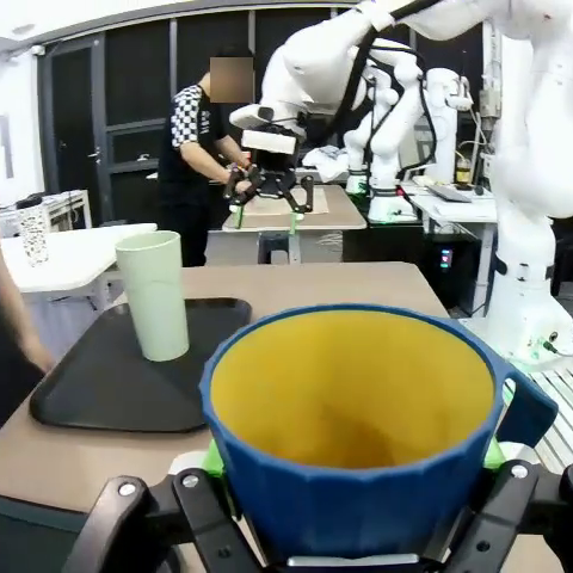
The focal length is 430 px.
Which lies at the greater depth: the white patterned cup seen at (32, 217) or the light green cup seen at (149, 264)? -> the white patterned cup
